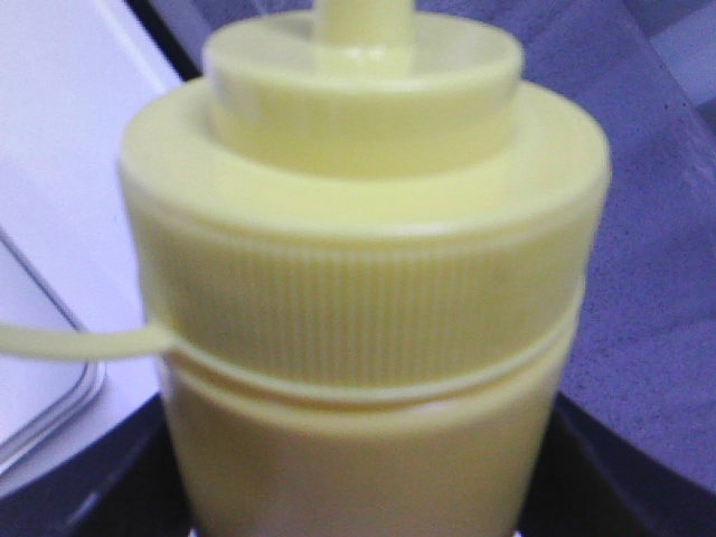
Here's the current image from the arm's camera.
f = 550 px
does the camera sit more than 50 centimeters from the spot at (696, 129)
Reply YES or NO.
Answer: YES
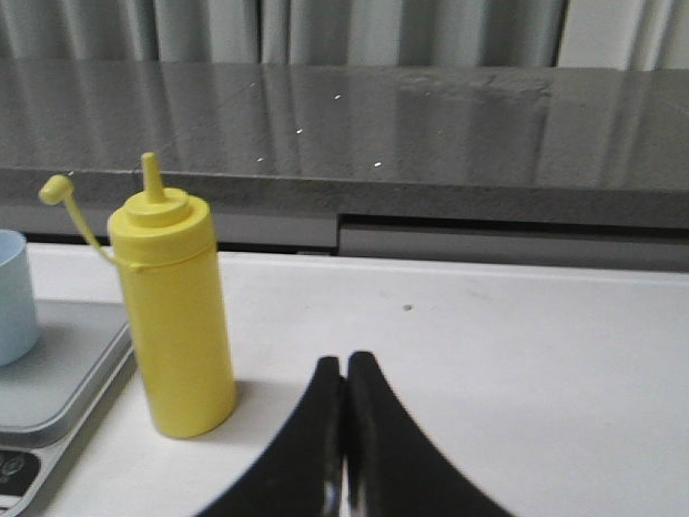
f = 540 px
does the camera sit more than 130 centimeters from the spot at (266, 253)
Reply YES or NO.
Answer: NO
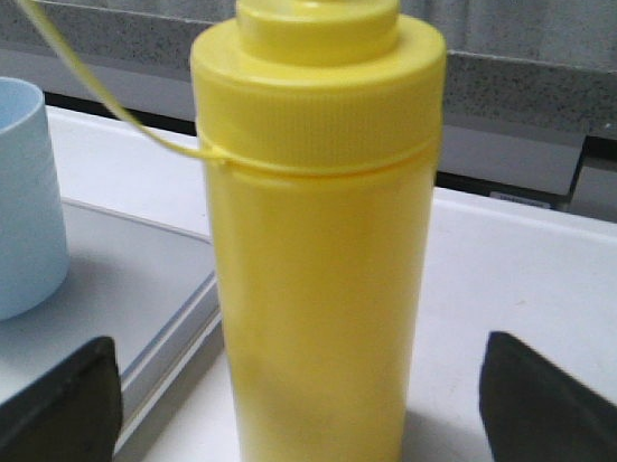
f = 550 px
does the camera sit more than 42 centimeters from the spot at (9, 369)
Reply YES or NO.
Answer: NO
